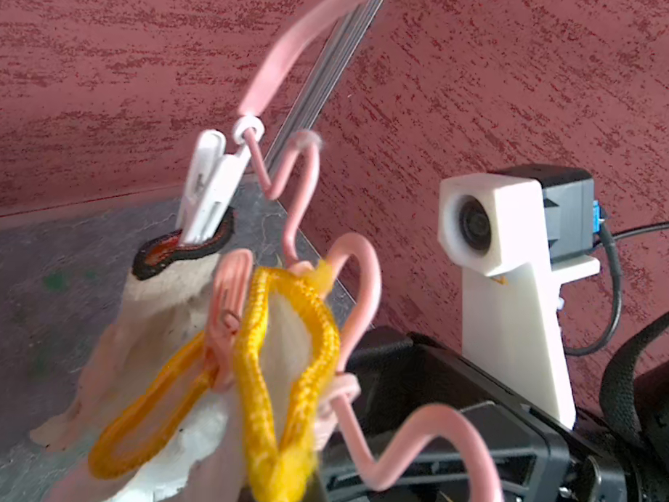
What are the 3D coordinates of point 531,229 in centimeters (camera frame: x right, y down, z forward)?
(6.7, -0.8, 17.9)

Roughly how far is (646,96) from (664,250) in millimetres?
159

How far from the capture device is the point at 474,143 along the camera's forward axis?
2.226 feet

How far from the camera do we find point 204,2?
0.519 m

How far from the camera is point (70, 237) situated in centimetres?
57.7

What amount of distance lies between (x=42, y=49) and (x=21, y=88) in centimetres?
4.7

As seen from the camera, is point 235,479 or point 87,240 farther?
point 87,240

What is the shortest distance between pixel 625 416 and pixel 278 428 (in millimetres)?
184

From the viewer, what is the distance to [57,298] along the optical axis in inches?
20.59

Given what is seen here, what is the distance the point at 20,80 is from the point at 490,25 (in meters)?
0.555

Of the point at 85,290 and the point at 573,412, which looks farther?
the point at 85,290

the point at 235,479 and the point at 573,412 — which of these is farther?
the point at 573,412

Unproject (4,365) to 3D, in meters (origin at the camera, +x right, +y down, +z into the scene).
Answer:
(-0.321, 0.104, 0.454)

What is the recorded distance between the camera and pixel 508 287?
0.637 ft

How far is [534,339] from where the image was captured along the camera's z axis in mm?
190

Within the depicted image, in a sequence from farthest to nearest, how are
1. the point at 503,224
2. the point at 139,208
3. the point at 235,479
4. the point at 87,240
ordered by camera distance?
1. the point at 139,208
2. the point at 87,240
3. the point at 503,224
4. the point at 235,479

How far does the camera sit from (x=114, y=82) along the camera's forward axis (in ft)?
1.696

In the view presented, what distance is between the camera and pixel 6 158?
0.496 metres

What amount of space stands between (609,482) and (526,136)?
537 mm

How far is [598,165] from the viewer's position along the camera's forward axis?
0.601 meters

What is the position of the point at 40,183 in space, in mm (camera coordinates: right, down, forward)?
(-359, -77, 555)

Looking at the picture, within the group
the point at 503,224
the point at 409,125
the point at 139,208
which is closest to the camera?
the point at 503,224

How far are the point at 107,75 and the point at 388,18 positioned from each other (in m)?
0.414
